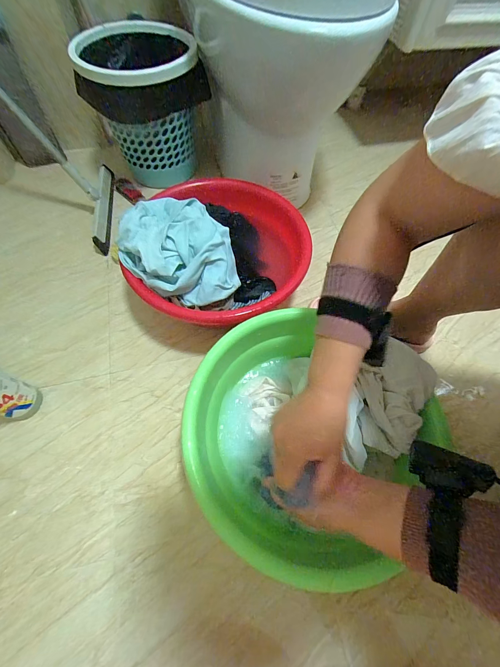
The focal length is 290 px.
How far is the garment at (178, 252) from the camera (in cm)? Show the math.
Endpoints: (117, 254), (234, 254)
Physical size ≈ 21.3 cm
Apparent size = 234 - 117 = 117 px
Distance = focal length · physical size / apparent size = 290 · 21.3 / 117 = 52.8 cm
